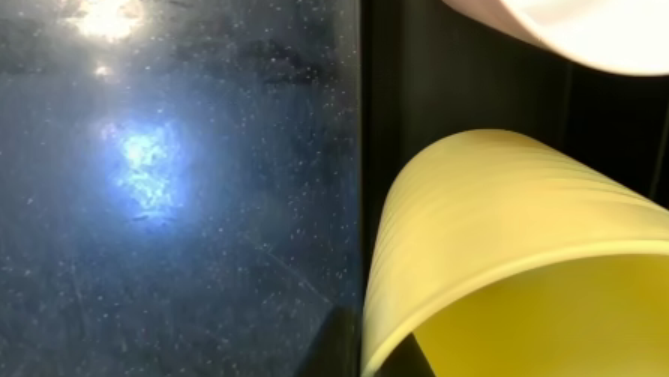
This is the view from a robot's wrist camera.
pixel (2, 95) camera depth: 16.1cm
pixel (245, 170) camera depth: 17.4cm
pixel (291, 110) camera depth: 16.9cm
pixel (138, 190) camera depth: 17.4cm
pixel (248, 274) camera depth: 18.6cm
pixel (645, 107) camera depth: 14.2cm
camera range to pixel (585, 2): 14.8cm
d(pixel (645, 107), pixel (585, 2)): 3.7cm
